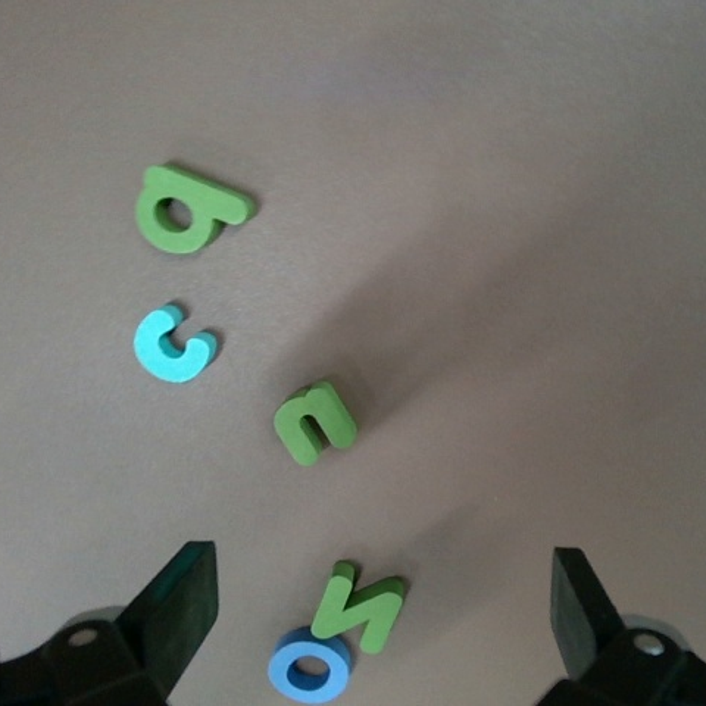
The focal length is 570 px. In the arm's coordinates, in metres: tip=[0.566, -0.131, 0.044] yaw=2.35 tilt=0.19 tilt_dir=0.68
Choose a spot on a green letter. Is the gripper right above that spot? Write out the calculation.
Green letter: at (375, 606)
Where the gripper would land: (395, 489)
Offset right in the picture ≈ -0.009 m
Offset up in the picture ≈ -0.047 m
Picture right, in the arm's axes = (cos(yaw), sin(yaw)) = (cos(2.35), sin(2.35)) = (-0.703, 0.711)
Picture up, in the arm's axes = (-sin(yaw), cos(yaw)) = (-0.711, -0.703)
Move = offset right × picture right + offset up × picture up = -0.009 × (-0.703, 0.711) + (-0.047) × (-0.711, -0.703) = (0.040, 0.027) m
Goal = tip + move = (0.566, -0.131) + (0.040, 0.027) = (0.606, -0.104) m
Length of the move = √(0.040² + 0.027²) = 0.048 m
Lined up (within 0.02 m)? 0.048 ≥ 0.02, so no
